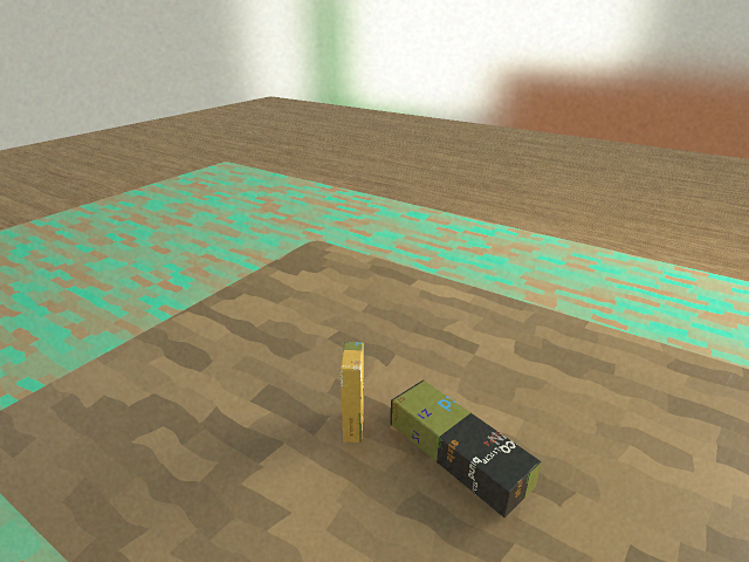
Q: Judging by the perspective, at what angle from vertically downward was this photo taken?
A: 60 degrees
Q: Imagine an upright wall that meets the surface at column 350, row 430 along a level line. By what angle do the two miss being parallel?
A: 0 degrees
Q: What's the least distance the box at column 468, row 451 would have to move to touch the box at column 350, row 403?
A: 2 cm
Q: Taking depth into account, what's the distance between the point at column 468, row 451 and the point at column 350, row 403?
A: 9 cm
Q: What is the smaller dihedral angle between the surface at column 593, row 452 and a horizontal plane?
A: 0 degrees
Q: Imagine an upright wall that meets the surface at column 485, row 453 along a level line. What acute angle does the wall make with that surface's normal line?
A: 0 degrees
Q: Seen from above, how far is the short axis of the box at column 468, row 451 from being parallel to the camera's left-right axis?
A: 41 degrees
